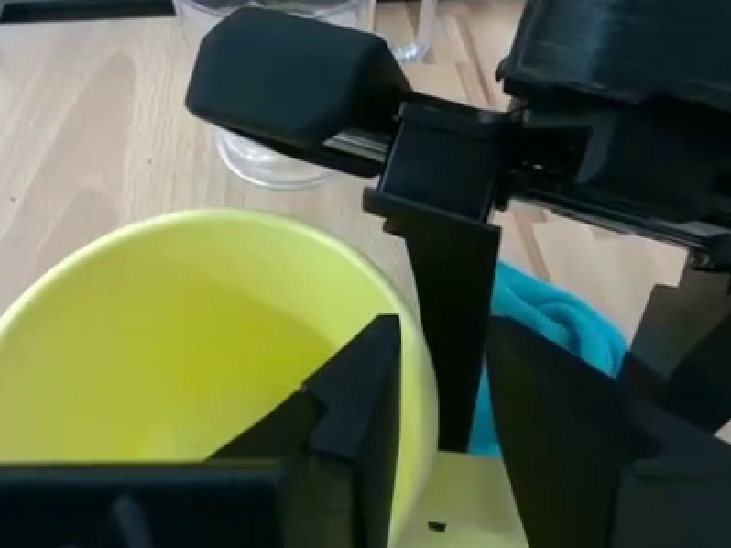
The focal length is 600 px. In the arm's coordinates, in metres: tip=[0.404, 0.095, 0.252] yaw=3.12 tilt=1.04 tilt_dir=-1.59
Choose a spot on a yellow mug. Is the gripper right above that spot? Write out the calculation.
Yellow mug: at (180, 323)
Going straight down, the gripper lands at: (438, 404)
Offset right in the image ≈ -0.060 m
Offset up in the image ≈ 0.019 m
Image right, in the arm's axes = (cos(yaw), sin(yaw)) = (cos(3.12), sin(3.12)) = (-1.000, 0.022)
Image up, in the arm's axes = (-sin(yaw), cos(yaw)) = (-0.022, -1.000)
Move = offset right · image right + offset up · image up = -0.060 · (-1.000, 0.022) + 0.019 · (-0.022, -1.000) = (0.060, -0.020) m
Target = tip + move = (0.404, 0.095) + (0.060, -0.020) = (0.464, 0.075) m
Length of the move = √(0.060² + (-0.020)²) = 0.063 m
Lined up (within 0.02 m)? 0.063 ≥ 0.02, so no
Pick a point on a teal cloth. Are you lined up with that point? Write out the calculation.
Teal cloth: at (535, 303)
Going straight down, the gripper lands at: (438, 404)
Offset right in the image ≈ 0.072 m
Offset up in the image ≈ 0.135 m
Image right, in the arm's axes = (cos(yaw), sin(yaw)) = (cos(3.12), sin(3.12)) = (-1.000, 0.022)
Image up, in the arm's axes = (-sin(yaw), cos(yaw)) = (-0.022, -1.000)
Move = offset right · image right + offset up · image up = 0.072 · (-1.000, 0.022) + 0.135 · (-0.022, -1.000) = (-0.075, -0.133) m
Target = tip + move = (0.404, 0.095) + (-0.075, -0.133) = (0.329, -0.038) m
Length of the move = √((-0.075)² + (-0.133)²) = 0.153 m
Lined up (within 0.02 m)? 0.153 ≥ 0.02, so no
